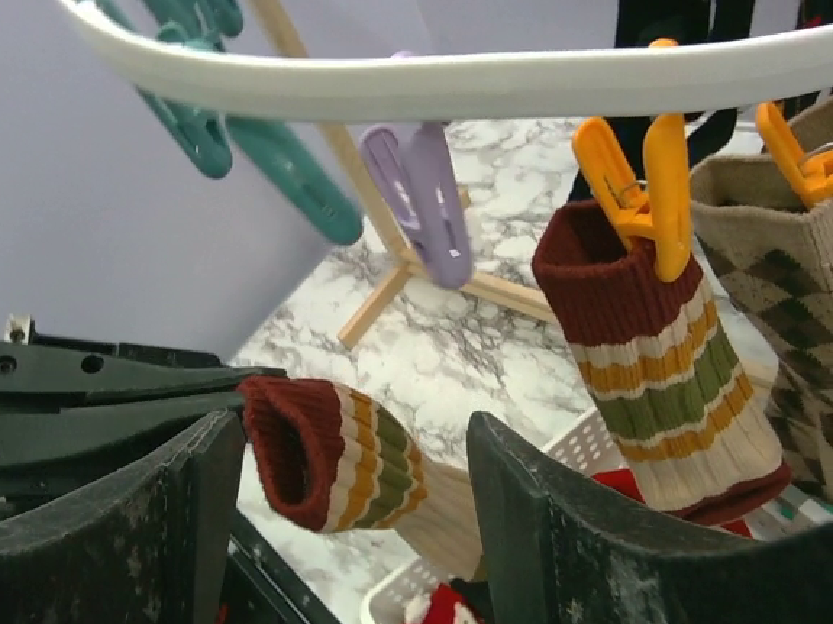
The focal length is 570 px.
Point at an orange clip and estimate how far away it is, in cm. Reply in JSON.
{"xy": [654, 213], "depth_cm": 16.9}
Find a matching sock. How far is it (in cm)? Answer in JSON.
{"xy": [767, 246], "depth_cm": 20.8}
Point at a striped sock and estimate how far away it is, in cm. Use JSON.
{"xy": [670, 390], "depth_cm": 21.6}
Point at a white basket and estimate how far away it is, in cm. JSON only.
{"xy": [587, 449], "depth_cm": 48.3}
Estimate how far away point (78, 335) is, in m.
0.705
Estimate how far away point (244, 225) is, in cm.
80.1
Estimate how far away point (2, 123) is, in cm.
57.2
